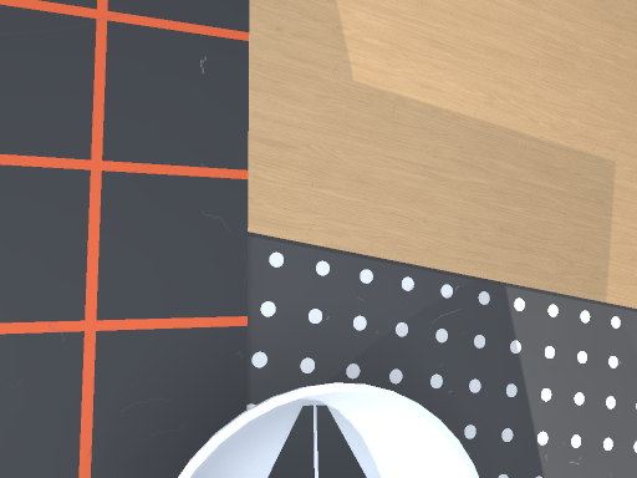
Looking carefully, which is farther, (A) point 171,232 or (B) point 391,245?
(B) point 391,245

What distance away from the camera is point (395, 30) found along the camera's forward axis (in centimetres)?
95.6

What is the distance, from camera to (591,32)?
3.669 ft

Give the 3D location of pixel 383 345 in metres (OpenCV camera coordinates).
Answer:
(0.028, 0.046, 0.204)

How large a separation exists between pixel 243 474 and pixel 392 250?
755 millimetres

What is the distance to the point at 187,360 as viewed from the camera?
179mm

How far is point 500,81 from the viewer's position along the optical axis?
40.33 inches

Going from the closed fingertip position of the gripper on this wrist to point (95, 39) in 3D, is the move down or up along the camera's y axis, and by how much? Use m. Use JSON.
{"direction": "up", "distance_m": 0.118}

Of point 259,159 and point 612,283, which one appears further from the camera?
point 612,283

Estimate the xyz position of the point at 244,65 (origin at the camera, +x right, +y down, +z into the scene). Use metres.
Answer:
(-0.030, -0.071, 0.196)

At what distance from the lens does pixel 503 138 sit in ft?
3.321

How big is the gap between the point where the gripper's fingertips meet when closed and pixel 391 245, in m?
0.806

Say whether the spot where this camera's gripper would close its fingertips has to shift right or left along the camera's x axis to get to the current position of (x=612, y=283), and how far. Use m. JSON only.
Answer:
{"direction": "right", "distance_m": 0.659}

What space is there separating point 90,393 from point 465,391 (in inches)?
6.07

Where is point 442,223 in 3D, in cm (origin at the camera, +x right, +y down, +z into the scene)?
(24.6, -3.1, 94.8)

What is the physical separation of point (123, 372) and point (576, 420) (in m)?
0.208

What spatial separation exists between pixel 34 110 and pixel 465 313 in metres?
0.193

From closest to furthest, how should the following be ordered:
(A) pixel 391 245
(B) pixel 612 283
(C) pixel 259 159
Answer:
(C) pixel 259 159 → (A) pixel 391 245 → (B) pixel 612 283

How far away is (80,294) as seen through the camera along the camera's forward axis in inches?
6.69

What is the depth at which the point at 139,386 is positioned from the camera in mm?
173

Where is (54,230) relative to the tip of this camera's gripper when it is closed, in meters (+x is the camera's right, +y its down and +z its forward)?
(-0.093, -0.045, 0.053)

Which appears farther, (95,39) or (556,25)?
(556,25)

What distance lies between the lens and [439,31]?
0.989 metres

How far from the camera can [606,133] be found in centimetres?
110.3

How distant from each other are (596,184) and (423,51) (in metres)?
0.501

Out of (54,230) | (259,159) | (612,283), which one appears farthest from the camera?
(612,283)

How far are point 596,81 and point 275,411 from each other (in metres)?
1.226
